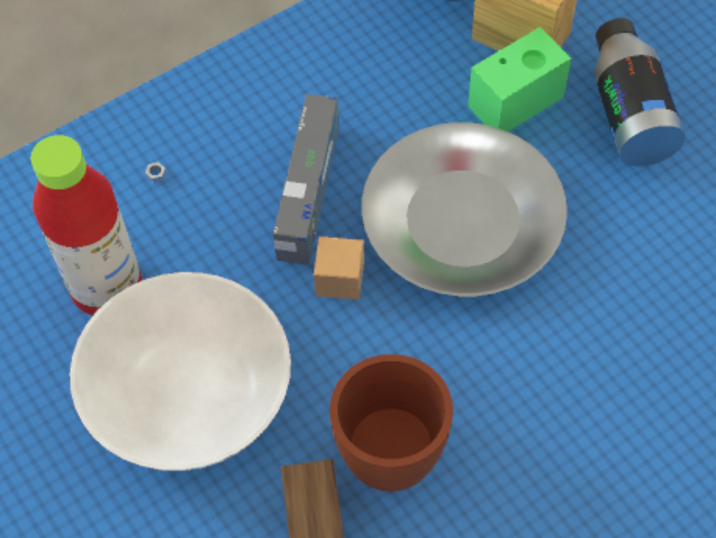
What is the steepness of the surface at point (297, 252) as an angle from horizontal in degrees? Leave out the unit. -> 90
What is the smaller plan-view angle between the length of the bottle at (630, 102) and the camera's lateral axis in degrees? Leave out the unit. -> 80
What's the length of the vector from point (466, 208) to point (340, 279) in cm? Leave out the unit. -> 12
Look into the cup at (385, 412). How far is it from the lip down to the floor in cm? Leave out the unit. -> 6
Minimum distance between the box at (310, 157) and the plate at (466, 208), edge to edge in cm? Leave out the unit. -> 3
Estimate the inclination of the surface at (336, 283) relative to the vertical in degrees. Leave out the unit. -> 2
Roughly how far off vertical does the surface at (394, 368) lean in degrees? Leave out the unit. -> 4
